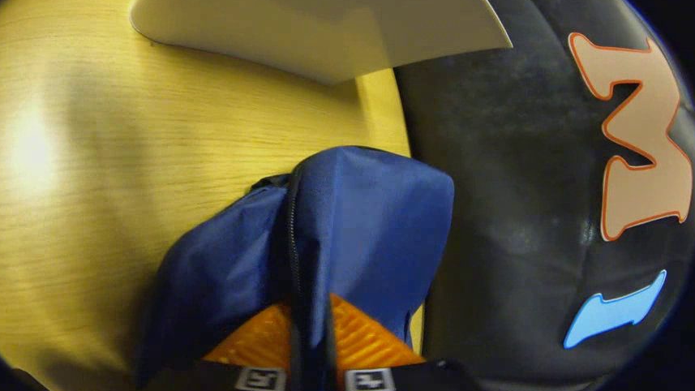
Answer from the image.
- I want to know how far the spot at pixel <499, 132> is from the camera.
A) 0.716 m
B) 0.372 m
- B)
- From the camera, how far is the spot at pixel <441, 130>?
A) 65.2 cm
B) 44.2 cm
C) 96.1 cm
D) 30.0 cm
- B)
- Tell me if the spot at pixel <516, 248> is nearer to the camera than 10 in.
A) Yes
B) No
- B)
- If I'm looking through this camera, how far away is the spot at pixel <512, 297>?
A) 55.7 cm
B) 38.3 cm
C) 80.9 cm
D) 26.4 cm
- B)
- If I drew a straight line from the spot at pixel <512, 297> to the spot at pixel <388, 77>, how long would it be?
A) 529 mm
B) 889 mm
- A)
